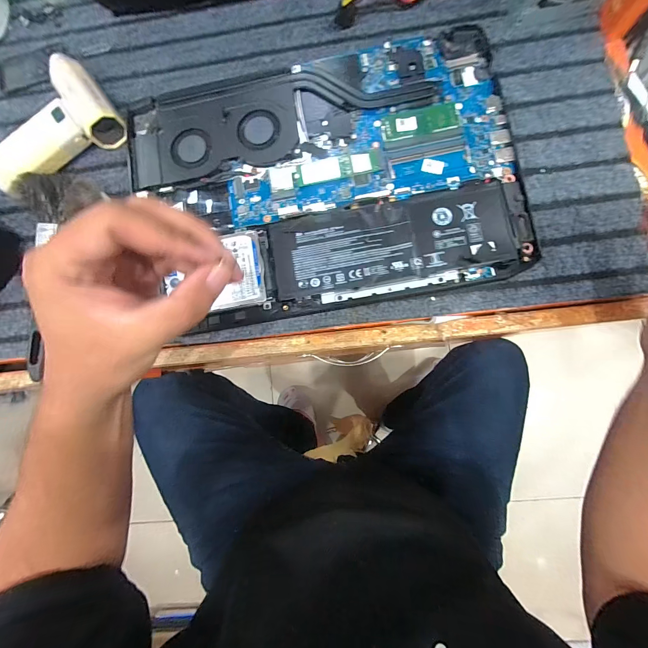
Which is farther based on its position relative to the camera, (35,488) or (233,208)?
(233,208)

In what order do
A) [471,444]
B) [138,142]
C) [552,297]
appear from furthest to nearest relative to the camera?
[471,444] → [138,142] → [552,297]

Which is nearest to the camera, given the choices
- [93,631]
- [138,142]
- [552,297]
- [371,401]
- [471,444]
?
[93,631]

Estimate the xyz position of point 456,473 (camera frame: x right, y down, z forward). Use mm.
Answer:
(190, 214, 439)

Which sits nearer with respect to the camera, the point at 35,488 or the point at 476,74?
the point at 35,488

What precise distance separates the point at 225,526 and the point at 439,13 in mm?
683

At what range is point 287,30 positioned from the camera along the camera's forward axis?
1.099 feet

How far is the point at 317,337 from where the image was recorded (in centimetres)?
29.7

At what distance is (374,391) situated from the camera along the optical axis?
103.0 cm

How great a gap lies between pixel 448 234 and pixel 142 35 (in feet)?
1.354

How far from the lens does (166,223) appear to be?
0.149 metres

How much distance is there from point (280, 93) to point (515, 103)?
234 millimetres

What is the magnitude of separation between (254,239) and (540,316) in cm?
27.5

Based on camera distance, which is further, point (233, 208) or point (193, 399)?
point (193, 399)

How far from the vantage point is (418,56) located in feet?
0.977

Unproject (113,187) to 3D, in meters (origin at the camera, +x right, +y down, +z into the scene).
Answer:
(-0.228, -0.147, 0.330)

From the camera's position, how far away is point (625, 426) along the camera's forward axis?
0.884 feet

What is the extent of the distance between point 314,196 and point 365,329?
0.446 ft

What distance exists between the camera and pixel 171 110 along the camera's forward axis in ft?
1.024

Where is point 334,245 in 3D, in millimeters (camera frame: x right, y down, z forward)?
(10, -71, 277)

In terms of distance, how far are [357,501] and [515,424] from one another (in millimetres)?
307

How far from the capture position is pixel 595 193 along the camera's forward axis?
0.286 meters

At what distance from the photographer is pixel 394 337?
290 mm
